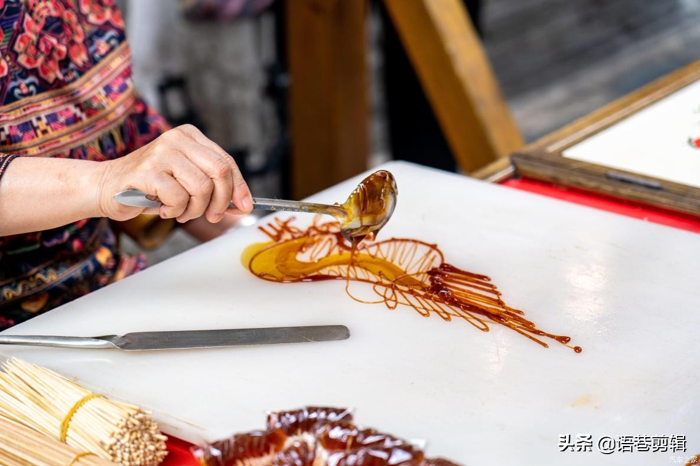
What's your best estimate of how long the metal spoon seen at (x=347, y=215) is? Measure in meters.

About 0.223 m.

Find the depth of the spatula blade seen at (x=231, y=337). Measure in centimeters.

About 90.0 cm.

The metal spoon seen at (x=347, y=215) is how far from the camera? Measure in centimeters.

About 99.8 cm.

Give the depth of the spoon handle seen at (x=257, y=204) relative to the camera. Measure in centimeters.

About 94.4 cm.

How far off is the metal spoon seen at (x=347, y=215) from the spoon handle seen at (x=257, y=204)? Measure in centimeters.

About 8.7 cm.

